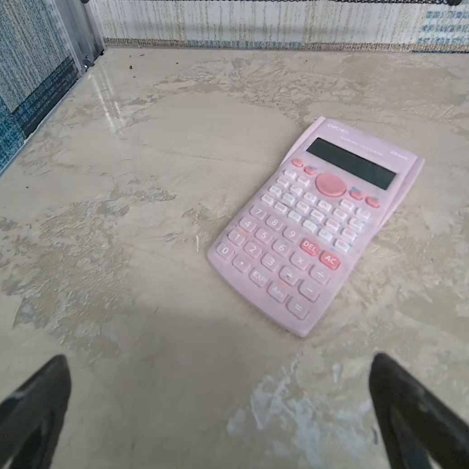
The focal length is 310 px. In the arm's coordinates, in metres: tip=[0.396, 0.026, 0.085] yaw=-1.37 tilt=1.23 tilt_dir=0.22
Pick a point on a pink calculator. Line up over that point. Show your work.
Pink calculator: at (291, 245)
Where the gripper would land: (228, 410)
Gap right in the image ~ 0.040 m
Gap up in the image ~ 0.078 m
Image right, in the arm's axes = (cos(yaw), sin(yaw)) = (cos(-1.37), sin(-1.37)) = (0.199, -0.980)
Image up, in the arm's axes = (-sin(yaw), cos(yaw)) = (0.980, 0.199)
Move = gap right * image right + gap up * image up = 0.040 * (0.199, -0.980) + 0.078 * (0.980, 0.199) = (0.084, -0.024) m
Goal = tip + move = (0.396, 0.026) + (0.084, -0.024) = (0.480, 0.002) m
Length of the move = sqrt(0.084**2 + (-0.024)**2) = 0.087 m
Already lined up (within 0.02 m)? 0.087 >= 0.02, so no
